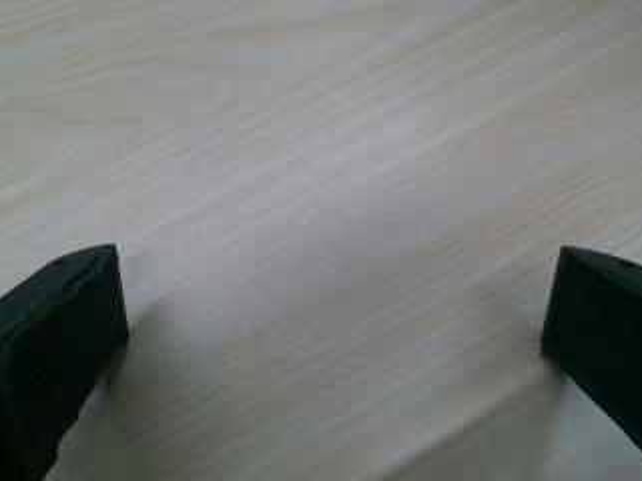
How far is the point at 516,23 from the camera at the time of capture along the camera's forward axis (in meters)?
0.146

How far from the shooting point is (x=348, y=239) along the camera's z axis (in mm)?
108

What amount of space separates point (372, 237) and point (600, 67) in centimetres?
9.5

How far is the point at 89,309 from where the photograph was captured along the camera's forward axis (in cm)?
7.0

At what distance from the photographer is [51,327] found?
0.061 m

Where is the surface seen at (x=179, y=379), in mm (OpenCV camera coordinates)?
(-30, 30, 91)

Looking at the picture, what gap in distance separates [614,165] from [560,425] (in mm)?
72

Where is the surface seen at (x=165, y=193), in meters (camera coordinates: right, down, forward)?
(-0.041, -0.012, 0.111)

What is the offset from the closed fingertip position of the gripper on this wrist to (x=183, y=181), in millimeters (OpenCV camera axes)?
(-40, -22, 0)

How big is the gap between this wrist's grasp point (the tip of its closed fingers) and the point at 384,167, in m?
0.030

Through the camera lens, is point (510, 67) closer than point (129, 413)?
No

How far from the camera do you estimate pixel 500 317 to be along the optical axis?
0.332 feet

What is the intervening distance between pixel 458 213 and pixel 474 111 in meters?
0.036

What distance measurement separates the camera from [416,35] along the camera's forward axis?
142 millimetres

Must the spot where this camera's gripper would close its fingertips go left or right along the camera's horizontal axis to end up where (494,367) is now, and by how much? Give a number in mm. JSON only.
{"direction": "right", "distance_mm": 34}

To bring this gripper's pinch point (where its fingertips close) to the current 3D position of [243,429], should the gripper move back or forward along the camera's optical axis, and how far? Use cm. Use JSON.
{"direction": "back", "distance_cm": 2.5}

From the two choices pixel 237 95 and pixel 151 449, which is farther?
pixel 237 95

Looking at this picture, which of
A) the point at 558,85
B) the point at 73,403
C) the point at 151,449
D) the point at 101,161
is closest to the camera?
the point at 73,403

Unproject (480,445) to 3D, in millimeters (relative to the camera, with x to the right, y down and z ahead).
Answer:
(32, 42, 90)

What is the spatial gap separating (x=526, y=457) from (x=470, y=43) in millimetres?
119

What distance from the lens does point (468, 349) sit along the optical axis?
0.321 feet

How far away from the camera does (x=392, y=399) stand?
9.2cm

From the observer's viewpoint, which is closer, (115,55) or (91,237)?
(91,237)

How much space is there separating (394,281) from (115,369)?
6.6 centimetres

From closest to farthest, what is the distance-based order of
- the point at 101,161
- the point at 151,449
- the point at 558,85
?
the point at 151,449, the point at 101,161, the point at 558,85

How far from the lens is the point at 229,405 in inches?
3.53

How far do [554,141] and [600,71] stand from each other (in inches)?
1.33
